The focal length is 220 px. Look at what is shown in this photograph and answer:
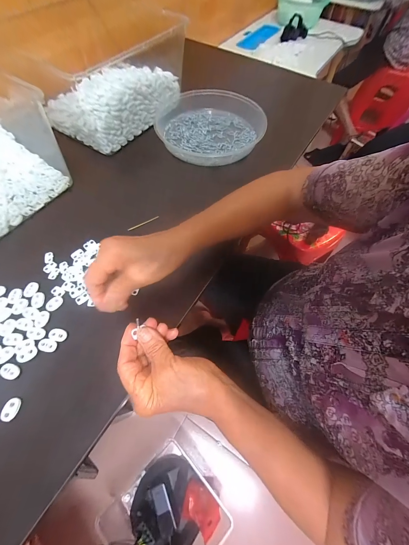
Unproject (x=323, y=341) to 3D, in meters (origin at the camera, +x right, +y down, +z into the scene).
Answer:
(0.145, 0.084, 0.267)

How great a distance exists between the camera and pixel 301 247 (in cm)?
75.4

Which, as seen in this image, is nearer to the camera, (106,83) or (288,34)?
(106,83)

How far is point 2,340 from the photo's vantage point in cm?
28.3

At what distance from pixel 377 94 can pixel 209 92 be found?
1.926m

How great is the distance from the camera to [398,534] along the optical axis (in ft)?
0.547

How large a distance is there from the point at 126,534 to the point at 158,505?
0.418 ft

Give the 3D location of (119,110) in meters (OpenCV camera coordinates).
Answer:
(-0.161, -0.307, 0.415)

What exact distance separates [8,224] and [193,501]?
981 mm

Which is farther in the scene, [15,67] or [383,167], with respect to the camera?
[15,67]

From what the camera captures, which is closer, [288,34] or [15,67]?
[15,67]

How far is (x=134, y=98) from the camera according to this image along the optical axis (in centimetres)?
42.4

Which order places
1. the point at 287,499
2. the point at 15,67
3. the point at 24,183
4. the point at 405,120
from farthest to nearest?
the point at 405,120 → the point at 15,67 → the point at 24,183 → the point at 287,499

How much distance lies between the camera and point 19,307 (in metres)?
0.304

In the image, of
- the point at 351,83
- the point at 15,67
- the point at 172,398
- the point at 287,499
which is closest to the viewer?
the point at 172,398

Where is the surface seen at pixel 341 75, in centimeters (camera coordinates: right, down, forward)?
(96.2, -138.0, 153.8)

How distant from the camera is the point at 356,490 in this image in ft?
0.746

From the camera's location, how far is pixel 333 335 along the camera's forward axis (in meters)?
0.261

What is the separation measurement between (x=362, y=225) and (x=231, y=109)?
45.8 centimetres

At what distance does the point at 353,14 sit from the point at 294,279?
73.56 inches

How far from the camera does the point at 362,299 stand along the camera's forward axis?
23.4 centimetres

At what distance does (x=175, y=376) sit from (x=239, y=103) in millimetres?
588

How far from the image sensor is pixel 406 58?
4.167 ft
